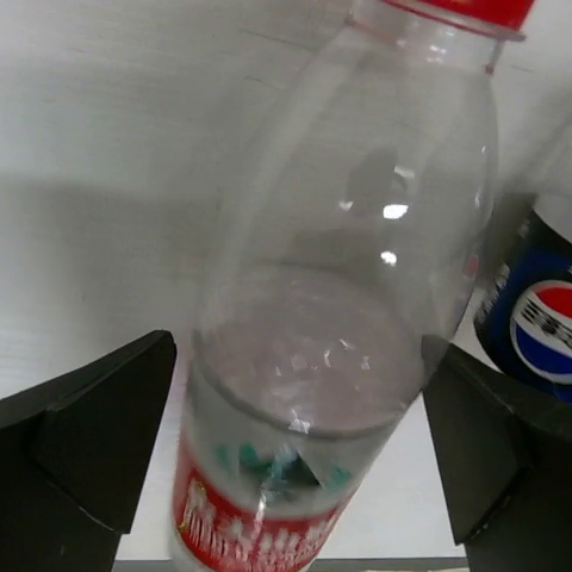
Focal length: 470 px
Prompt: Give the horizontal offset in the image from the fingertips to the blue label. Answer in a sentence.
Response: For the fingers to line up with the blue label, the hand should shift 69 mm right.

